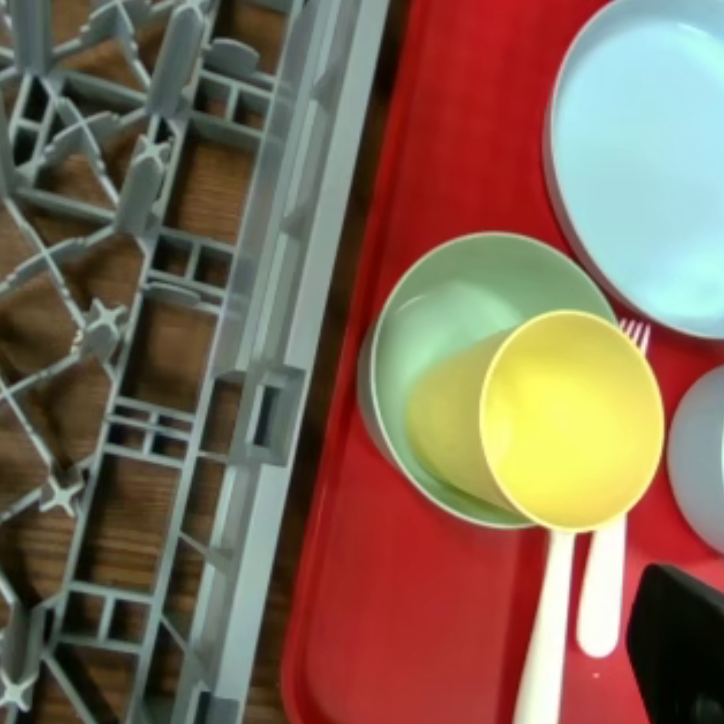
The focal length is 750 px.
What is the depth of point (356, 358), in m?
0.331
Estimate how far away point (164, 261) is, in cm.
31.1
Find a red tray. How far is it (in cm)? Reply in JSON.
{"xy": [418, 582], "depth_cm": 33.2}
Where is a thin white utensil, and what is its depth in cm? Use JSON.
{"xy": [598, 628], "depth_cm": 34.5}
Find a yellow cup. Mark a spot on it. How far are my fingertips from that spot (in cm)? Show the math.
Where the fingertips would meet: pixel (266, 603), depth ~ 9.5 cm
Yellow cup: pixel (536, 430), depth ~ 32.0 cm
Forward = object depth - fingertip depth = 32.0 - 9.5 = 22.5 cm
Right of the fingertips ~ 11.3 cm
Down from the fingertips ~ 0.5 cm
Total distance = sqrt(forward**2 + right**2 + down**2) = sqrt(22.5**2 + 11.3**2 + 0.5**2) = 25.2 cm
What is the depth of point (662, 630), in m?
0.087
